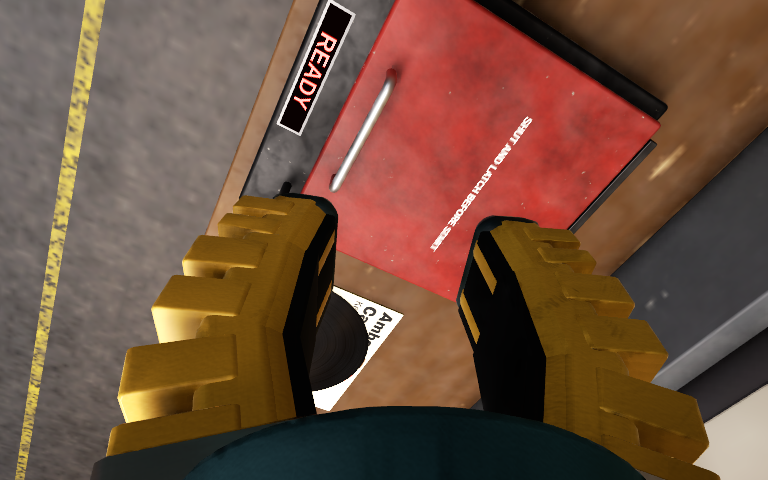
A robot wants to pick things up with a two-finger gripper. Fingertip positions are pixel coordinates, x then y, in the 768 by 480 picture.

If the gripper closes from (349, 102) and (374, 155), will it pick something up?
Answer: Yes

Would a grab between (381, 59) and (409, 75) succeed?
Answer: No

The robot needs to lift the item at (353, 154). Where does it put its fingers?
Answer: [[348, 123], [375, 137]]

